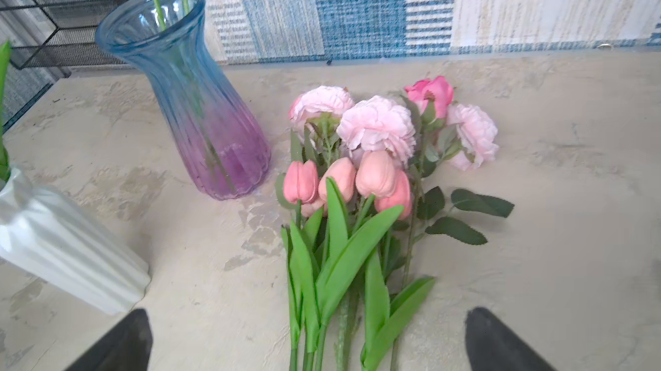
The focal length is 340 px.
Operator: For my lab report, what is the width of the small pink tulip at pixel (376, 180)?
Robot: 3.6 cm
